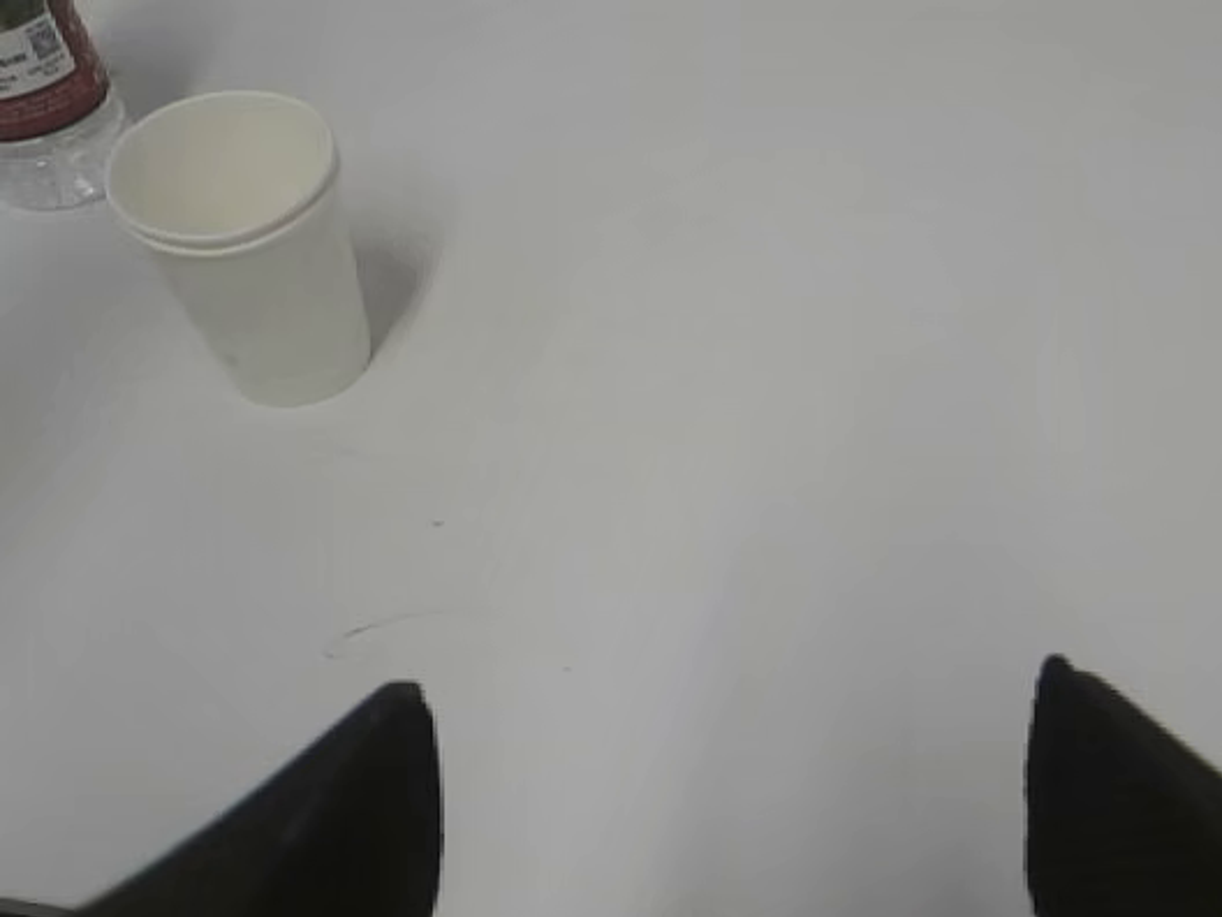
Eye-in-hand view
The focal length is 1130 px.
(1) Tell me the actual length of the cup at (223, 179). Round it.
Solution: Roughly 10 cm at its longest.
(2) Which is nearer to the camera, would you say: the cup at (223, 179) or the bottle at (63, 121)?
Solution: The cup, I think.
